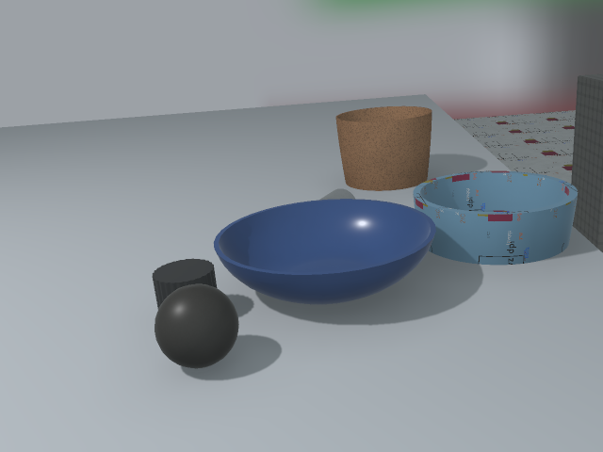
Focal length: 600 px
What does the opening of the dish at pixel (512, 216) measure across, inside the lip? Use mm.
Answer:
Around 96 millimetres.
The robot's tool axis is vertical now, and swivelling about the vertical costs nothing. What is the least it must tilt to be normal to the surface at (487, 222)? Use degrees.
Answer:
Around 86°.
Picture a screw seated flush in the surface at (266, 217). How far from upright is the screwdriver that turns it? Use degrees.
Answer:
Around 70°.
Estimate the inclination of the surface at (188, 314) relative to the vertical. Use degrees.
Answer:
Around 42°.
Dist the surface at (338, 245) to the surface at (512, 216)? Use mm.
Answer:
Around 114 millimetres.
